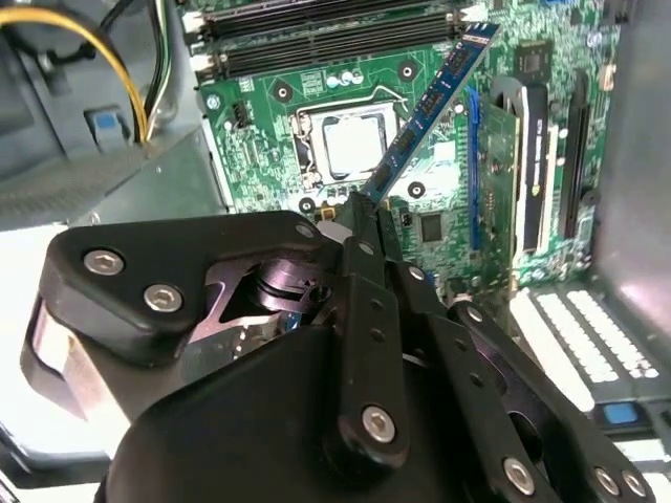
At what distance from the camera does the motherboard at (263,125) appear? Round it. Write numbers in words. Ten inches
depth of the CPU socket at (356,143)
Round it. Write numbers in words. Ten inches
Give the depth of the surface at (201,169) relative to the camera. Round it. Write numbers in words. Ten inches
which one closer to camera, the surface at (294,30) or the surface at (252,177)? The surface at (294,30)
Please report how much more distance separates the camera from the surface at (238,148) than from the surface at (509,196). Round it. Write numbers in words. Two inches
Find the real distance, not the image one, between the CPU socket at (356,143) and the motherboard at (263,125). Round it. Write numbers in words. Two inches
